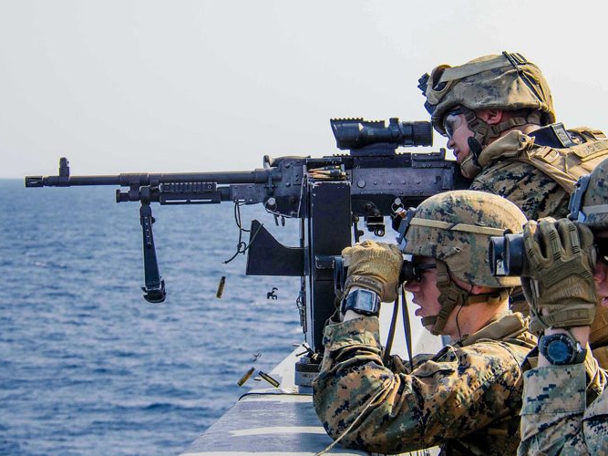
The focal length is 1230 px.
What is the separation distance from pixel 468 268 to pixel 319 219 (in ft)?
5.70

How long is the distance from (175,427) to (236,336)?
41.0 feet

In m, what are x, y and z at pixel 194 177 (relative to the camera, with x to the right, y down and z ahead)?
(-0.81, -0.37, 9.08)

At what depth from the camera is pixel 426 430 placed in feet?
14.5

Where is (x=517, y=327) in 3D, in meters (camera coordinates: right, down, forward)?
(0.80, 0.37, 4.60)

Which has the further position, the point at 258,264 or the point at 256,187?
the point at 256,187

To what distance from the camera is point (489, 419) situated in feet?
14.4

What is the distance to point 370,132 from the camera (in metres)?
7.58

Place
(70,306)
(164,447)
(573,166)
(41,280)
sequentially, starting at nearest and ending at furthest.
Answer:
(573,166), (164,447), (70,306), (41,280)

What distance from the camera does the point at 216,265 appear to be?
2527 inches

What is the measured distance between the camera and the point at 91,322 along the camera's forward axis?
41607 millimetres

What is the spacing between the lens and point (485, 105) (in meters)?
6.31

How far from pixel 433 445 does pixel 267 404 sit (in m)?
1.52

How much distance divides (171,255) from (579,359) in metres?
67.5

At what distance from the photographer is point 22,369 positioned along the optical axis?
32012mm

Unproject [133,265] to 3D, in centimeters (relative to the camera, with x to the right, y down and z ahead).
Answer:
(-900, 200, 6510)

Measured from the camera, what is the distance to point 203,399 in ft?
90.3

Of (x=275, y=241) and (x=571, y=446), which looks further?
(x=275, y=241)

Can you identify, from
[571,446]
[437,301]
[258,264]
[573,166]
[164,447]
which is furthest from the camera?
[164,447]

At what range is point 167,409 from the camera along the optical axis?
87.0 feet

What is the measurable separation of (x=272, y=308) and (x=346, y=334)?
40.3 m

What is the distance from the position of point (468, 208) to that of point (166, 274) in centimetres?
5459
